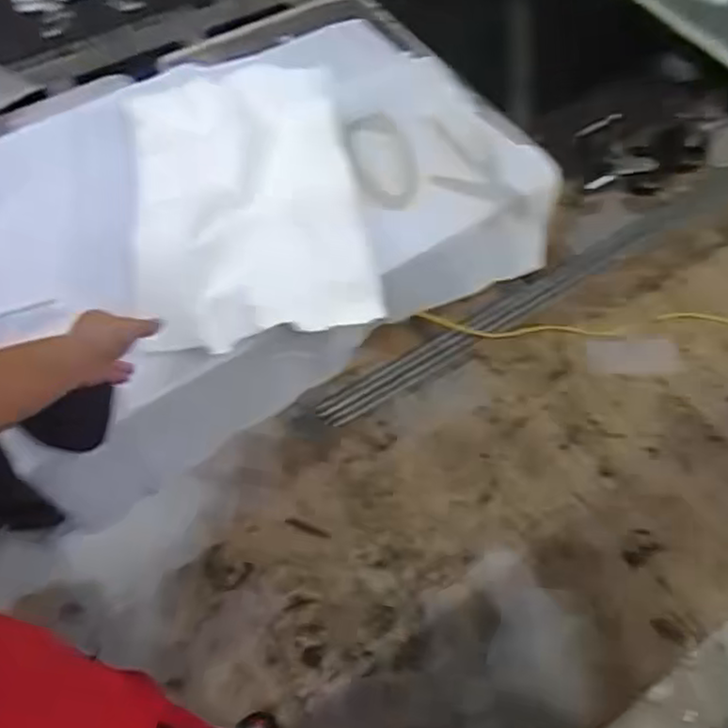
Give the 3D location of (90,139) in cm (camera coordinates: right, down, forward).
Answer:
(-38.7, -31.7, 101.4)

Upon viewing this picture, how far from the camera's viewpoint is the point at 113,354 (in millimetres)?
740

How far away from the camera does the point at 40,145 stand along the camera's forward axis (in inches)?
40.30

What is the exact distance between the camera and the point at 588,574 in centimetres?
152.5

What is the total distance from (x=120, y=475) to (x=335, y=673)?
0.75 meters

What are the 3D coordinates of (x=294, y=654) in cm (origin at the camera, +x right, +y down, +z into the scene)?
(-13.8, 58.1, 143.6)

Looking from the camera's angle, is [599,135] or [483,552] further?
[599,135]

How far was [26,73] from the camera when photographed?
112.8cm

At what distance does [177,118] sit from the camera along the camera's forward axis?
1.01m

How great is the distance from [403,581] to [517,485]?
0.35 m

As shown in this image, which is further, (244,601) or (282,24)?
(244,601)

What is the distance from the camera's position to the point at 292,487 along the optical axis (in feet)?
5.29

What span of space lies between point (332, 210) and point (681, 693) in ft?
2.23

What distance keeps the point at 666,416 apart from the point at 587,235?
23.00 inches

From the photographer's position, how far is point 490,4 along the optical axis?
1.54m

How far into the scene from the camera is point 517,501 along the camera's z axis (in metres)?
1.62

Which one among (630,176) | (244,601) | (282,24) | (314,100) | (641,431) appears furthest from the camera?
(630,176)

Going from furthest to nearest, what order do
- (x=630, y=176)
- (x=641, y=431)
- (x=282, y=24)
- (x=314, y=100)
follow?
(x=630, y=176) → (x=641, y=431) → (x=282, y=24) → (x=314, y=100)

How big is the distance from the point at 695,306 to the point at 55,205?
5.391 feet

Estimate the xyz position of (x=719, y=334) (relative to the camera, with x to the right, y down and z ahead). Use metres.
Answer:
(0.936, -0.078, 1.891)

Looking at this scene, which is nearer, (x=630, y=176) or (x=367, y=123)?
(x=367, y=123)

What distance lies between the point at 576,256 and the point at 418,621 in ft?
3.54

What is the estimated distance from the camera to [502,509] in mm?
1607
